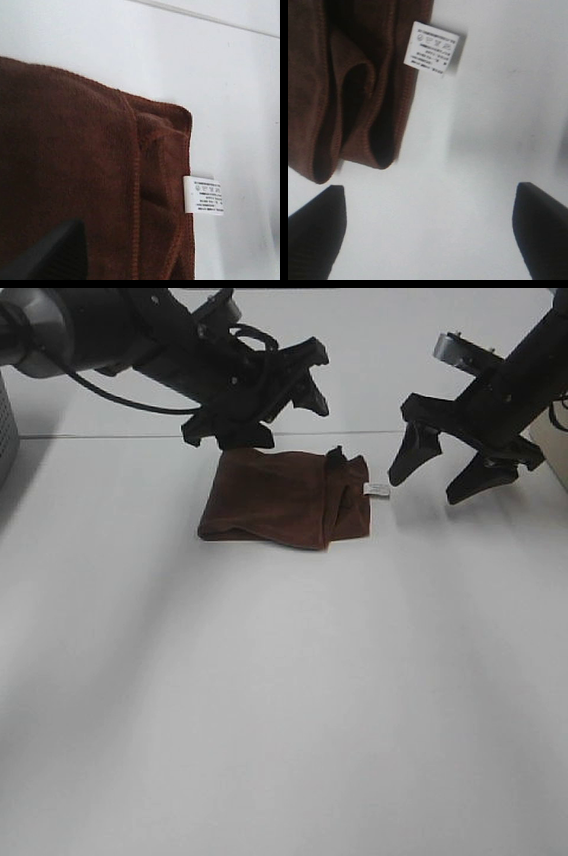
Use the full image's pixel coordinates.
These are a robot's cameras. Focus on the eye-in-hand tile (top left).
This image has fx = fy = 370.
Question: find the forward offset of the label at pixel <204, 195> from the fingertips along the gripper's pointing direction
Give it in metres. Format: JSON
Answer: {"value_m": 0.129}

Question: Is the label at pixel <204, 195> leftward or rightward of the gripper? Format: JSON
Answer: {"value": "right"}

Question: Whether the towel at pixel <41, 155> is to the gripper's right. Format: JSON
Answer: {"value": false}

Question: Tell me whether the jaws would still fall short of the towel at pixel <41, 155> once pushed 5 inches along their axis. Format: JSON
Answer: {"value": false}

